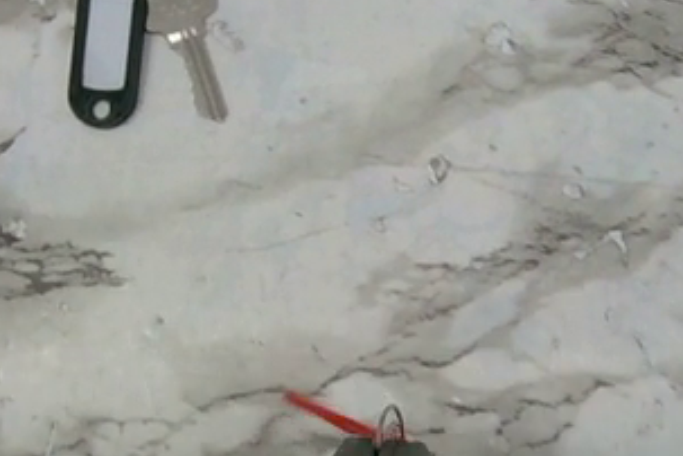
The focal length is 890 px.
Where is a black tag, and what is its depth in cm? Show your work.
Location: (109, 44)
Endpoints: (72, 46), (142, 54)
Size in the image = √((142 − 72)² + (54 − 46)²) = 70 px
True size ≈ 2.2 cm
Distance from the camera = focal length × true size ÷ size in the image = 890 × 2.2 ÷ 70 = 28.0 cm
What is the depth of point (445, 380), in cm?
26.7
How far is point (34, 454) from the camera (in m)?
0.27
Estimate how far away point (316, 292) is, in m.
0.27
